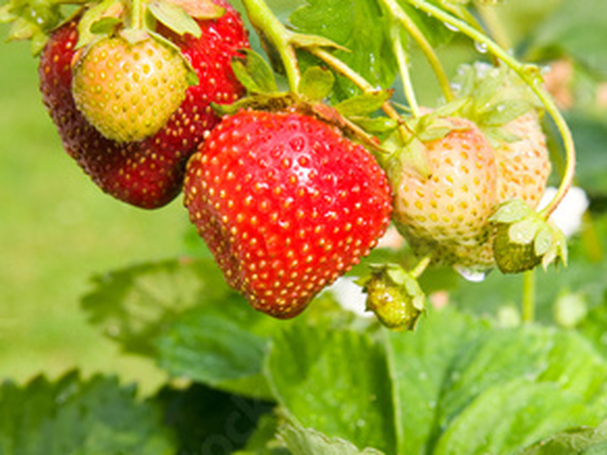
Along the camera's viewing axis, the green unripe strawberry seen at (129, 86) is 306 mm out.
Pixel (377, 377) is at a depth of 399 mm.
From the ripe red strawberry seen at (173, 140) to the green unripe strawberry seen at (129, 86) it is 27 mm.
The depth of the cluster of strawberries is 311 mm.
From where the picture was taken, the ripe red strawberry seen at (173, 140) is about 332 mm away.
